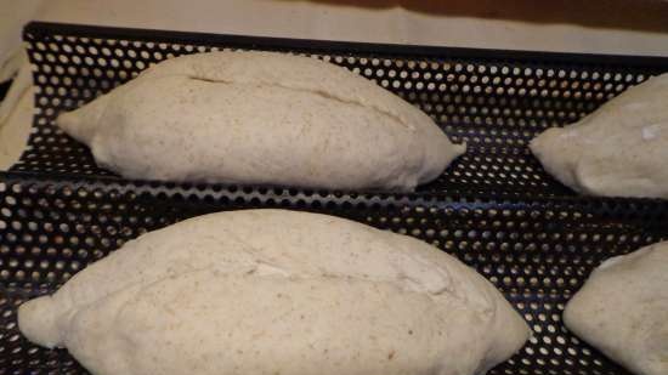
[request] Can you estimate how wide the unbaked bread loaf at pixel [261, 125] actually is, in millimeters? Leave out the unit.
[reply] 55
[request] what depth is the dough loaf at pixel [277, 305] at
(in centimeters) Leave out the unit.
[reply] 26.8
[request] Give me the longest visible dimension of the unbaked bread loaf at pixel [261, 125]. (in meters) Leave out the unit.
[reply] 0.168
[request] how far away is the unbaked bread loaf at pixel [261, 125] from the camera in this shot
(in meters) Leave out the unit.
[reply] 0.317
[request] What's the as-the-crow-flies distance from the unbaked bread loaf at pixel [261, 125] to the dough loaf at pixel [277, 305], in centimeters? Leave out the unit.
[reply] 8.3
